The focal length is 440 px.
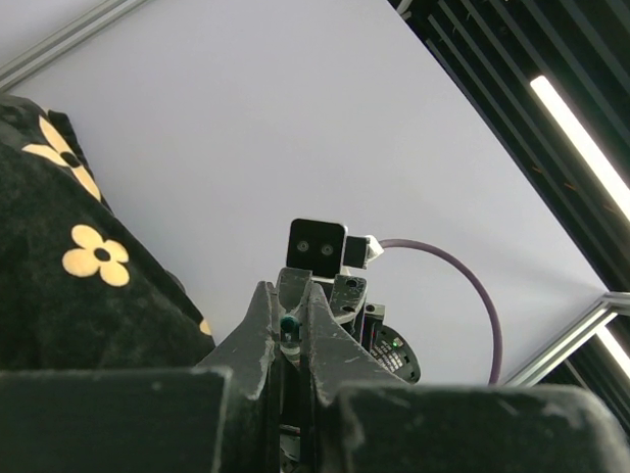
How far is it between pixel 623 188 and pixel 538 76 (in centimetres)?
72.9

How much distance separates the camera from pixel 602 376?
11.058 ft

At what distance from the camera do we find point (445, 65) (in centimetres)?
288.8

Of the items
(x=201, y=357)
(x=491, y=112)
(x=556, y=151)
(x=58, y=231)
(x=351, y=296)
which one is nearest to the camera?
(x=351, y=296)

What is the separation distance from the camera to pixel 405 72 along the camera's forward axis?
88.5 cm

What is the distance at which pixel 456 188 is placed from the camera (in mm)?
888

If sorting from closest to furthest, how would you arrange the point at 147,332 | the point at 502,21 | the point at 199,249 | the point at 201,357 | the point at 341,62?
the point at 147,332 < the point at 201,357 < the point at 199,249 < the point at 341,62 < the point at 502,21

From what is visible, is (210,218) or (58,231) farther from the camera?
(210,218)

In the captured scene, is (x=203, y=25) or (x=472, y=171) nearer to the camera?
(x=203, y=25)

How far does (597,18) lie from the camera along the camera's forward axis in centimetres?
191.0

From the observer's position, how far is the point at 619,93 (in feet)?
6.82

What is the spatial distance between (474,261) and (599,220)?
231.1 centimetres

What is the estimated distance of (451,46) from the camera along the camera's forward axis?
2.74m

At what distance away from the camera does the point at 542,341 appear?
89.7 centimetres

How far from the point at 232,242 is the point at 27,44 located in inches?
19.98

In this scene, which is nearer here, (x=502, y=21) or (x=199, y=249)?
(x=199, y=249)

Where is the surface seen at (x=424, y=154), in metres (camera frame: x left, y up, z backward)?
(-0.214, 0.162, -0.883)

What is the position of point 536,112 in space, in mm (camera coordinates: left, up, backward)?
(-1270, 711, -2583)

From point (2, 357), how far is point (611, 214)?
299.8 cm

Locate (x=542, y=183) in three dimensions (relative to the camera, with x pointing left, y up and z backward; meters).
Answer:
(-1.459, 0.342, -2.896)

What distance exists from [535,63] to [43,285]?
249.3cm

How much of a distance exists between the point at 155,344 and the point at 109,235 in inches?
7.18

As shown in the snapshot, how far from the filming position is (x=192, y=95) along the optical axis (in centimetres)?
82.6
